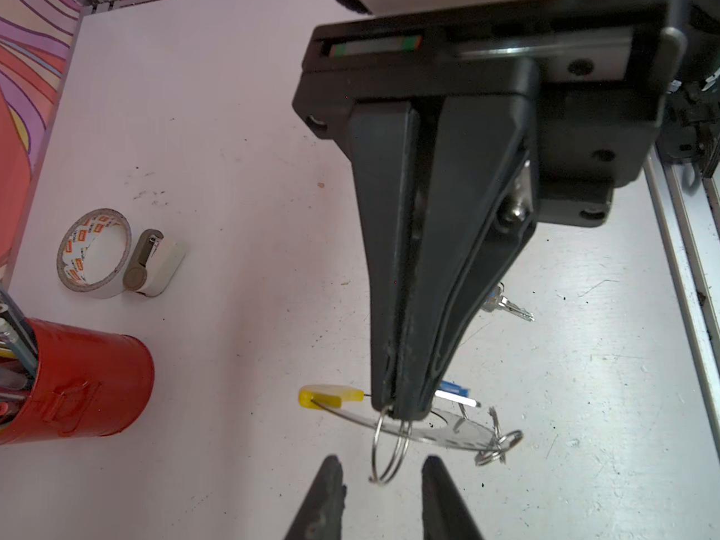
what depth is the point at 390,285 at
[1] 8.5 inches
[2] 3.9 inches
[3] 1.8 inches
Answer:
2
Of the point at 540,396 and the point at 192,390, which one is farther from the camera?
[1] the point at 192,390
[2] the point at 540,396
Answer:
1
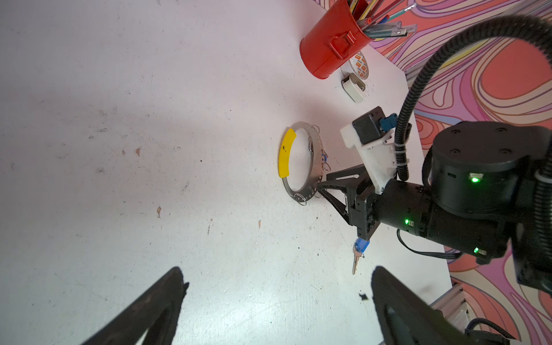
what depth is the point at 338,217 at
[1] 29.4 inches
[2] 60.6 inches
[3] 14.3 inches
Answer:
3
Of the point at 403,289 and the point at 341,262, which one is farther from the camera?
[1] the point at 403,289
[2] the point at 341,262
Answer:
2
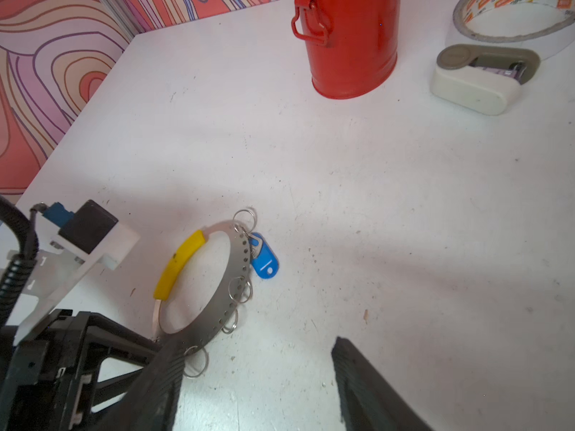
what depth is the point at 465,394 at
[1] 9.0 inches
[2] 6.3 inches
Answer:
2
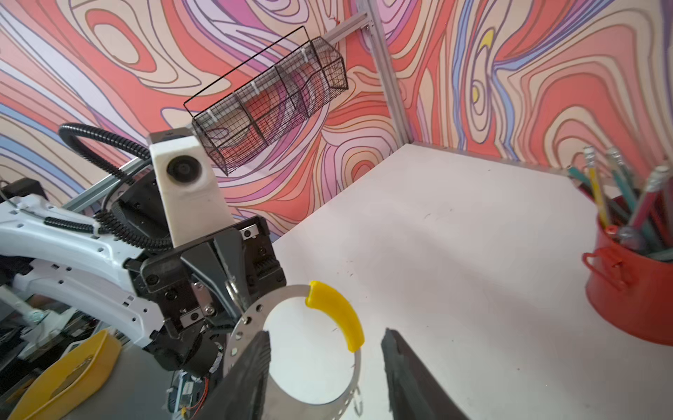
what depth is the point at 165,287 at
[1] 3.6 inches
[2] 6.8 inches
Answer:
2
